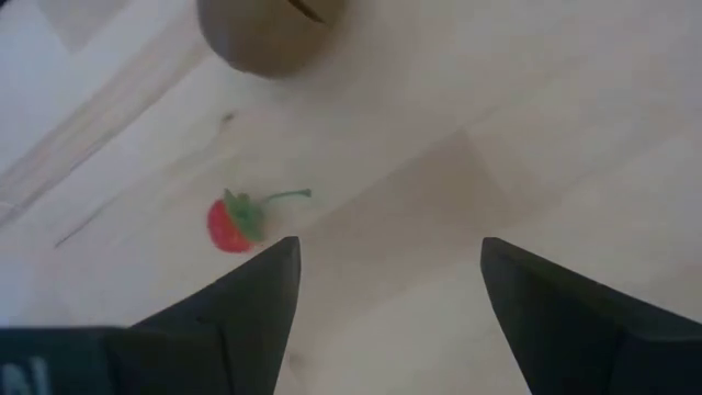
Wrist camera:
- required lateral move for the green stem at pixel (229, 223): Left
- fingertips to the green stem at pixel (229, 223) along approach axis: 4.8 cm
